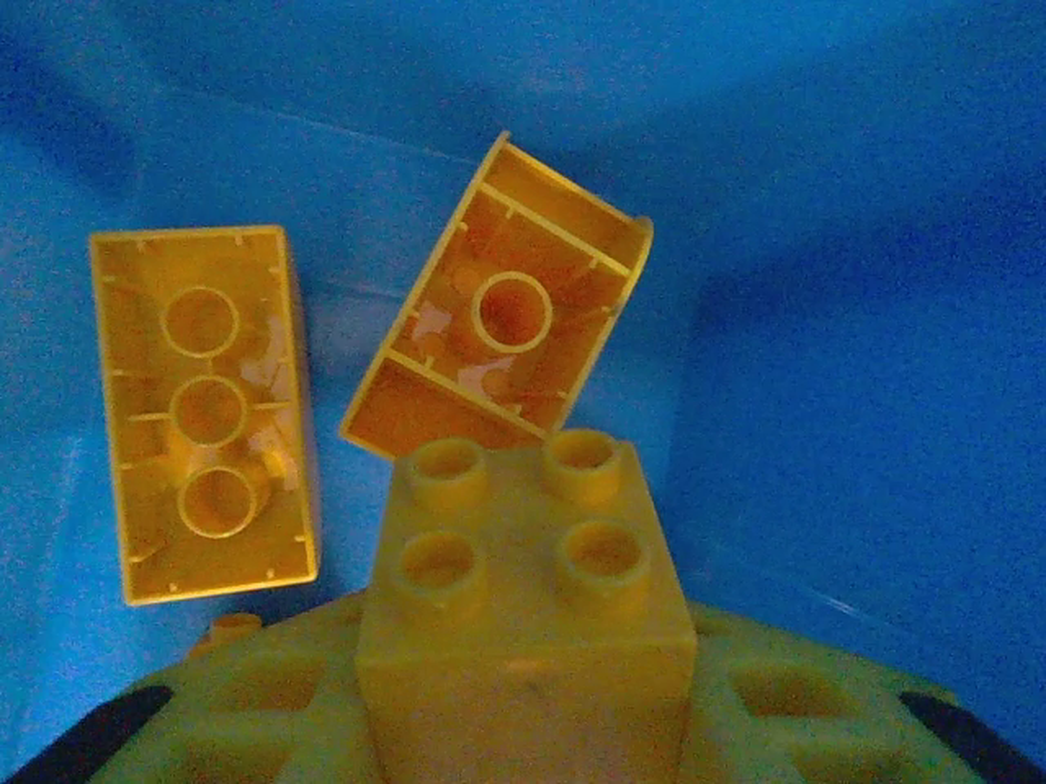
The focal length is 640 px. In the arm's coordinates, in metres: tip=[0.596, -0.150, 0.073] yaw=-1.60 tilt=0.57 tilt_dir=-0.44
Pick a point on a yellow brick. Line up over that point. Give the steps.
Yellow brick: pixel (525, 619)
Spot straight below the gripper: (531, 624)
Error right in the picture ≈ -0.008 m
Error up in the picture ≈ 0.011 m
Picture right, in the arm's axes = (cos(yaw), sin(yaw)) = (cos(-1.60), sin(-1.60)) = (-0.029, -1.000)
Picture up, in the arm's axes = (-sin(yaw), cos(yaw)) = (1.000, -0.029)
Move = error right * picture right + error up * picture up = -0.008 * (-0.029, -1.000) + 0.011 * (1.000, -0.029) = (0.011, 0.008) m
Goal = tip + move = (0.596, -0.150) + (0.011, 0.008) = (0.607, -0.142) m
Length of the move = sqrt(0.011^2 + 0.008^2) = 0.014 m
Lined up before the move (within 0.02 m)? 0.014 < 0.02, so yes
